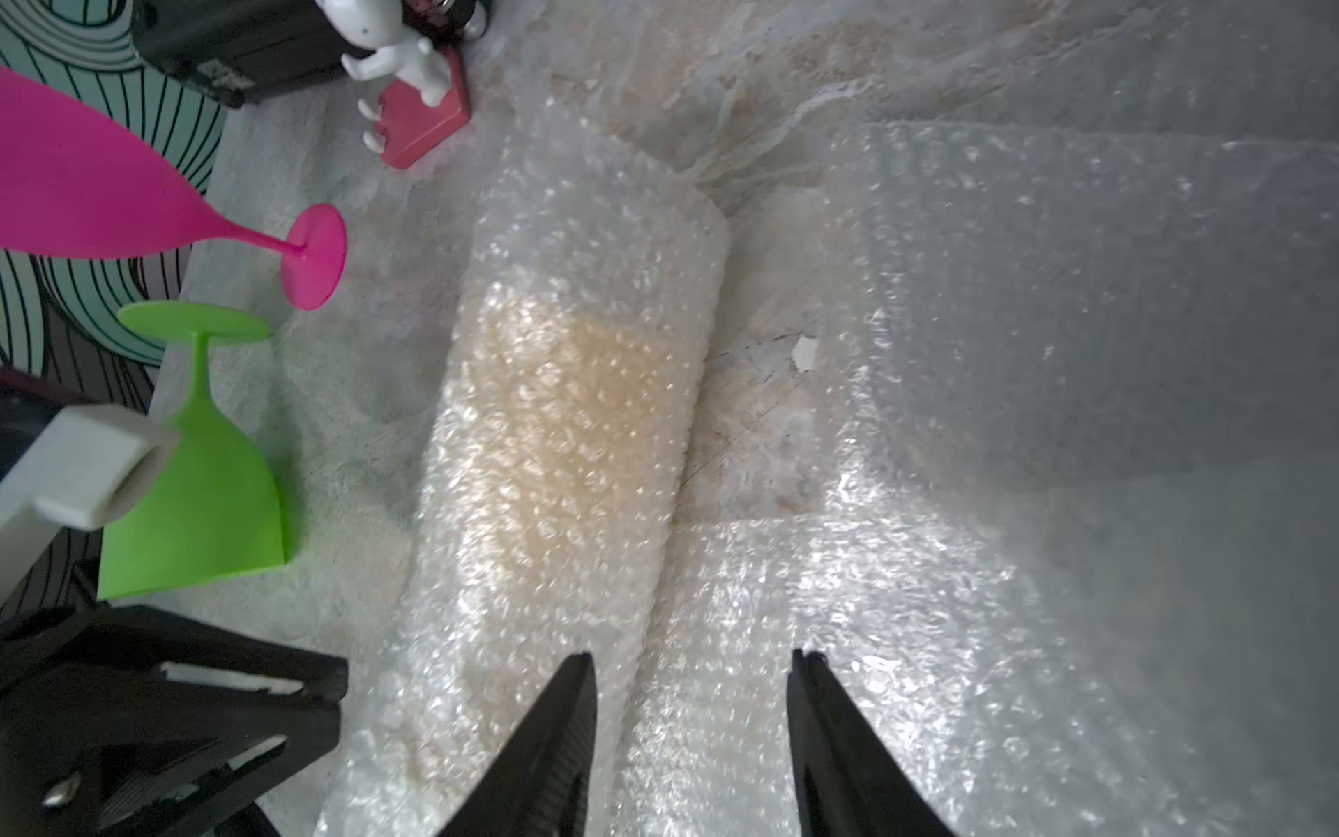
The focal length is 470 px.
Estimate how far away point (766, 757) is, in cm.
19.0
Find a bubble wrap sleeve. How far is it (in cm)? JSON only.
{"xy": [593, 280], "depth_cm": 15.4}
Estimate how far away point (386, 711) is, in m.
0.16
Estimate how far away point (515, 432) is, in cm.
15.5
